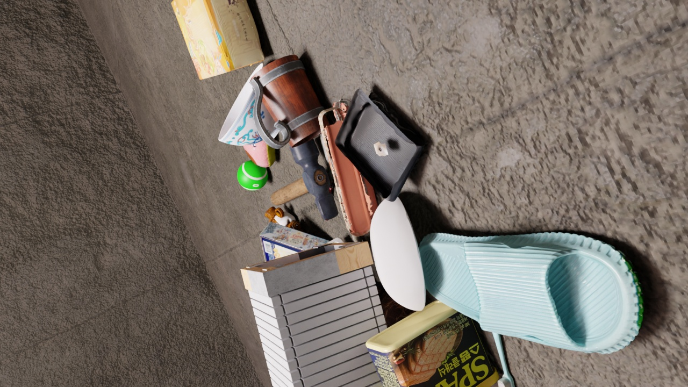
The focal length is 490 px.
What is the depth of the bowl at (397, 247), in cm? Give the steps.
Edges: (385, 198), (410, 309)
Actual size ≈ 14.4 cm
Size in the image = √((410 - 385)² + (309 - 198)²) = 114 px
Distance from the camera = focal length × actual size / size in the image = 490 × 14.4 / 114 = 61.9 cm
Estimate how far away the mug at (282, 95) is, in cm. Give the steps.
Edges: (265, 64), (302, 143)
Actual size ≈ 12.4 cm
Size in the image = √((302 - 265)² + (143 - 64)²) = 87 px
Distance from the camera = focal length × actual size / size in the image = 490 × 12.4 / 87 = 69.8 cm
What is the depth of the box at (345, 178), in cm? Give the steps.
Edges: (328, 108), (367, 233)
Actual size ≈ 18.2 cm
Size in the image = √((367 - 328)² + (233 - 108)²) = 131 px
Distance from the camera = focal length × actual size / size in the image = 490 × 18.2 / 131 = 68.1 cm
